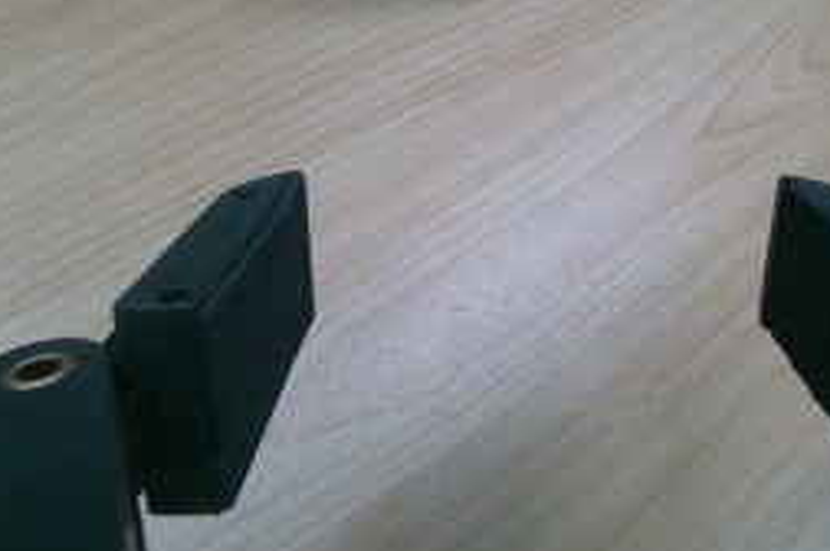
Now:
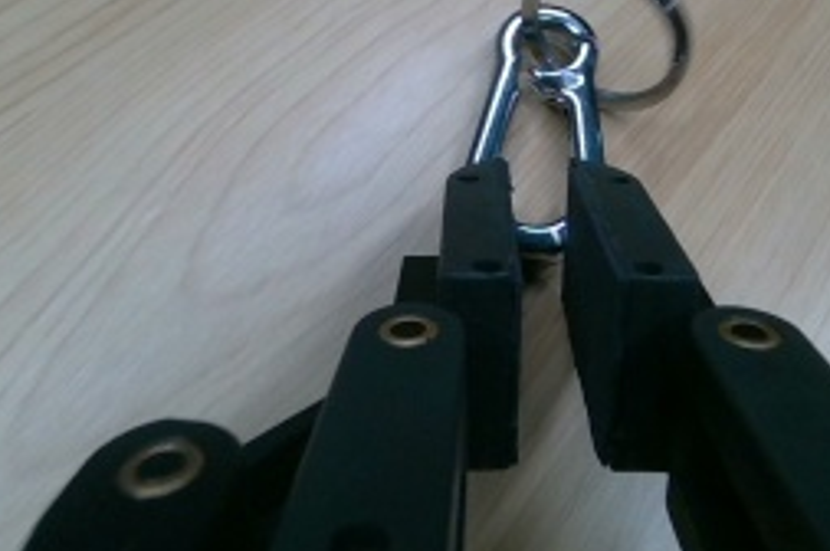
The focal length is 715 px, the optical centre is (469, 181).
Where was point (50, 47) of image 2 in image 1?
out of view
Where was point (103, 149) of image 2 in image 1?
out of view
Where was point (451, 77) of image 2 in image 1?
out of view
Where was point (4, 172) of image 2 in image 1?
out of view
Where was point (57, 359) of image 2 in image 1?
[808, 40]
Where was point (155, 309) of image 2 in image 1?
out of view
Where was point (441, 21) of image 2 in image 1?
out of view
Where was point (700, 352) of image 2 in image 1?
on the gripper
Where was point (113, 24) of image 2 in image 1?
out of view
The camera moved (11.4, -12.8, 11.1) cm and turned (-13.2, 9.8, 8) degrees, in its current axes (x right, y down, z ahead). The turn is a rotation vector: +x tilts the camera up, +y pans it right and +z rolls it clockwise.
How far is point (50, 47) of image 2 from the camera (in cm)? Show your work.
Same point in image 1: out of view, so can't triangulate
Estimated depth: about 12.4 cm
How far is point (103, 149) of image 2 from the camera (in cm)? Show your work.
Same point in image 1: out of view, so can't triangulate
Estimated depth: about 11.5 cm
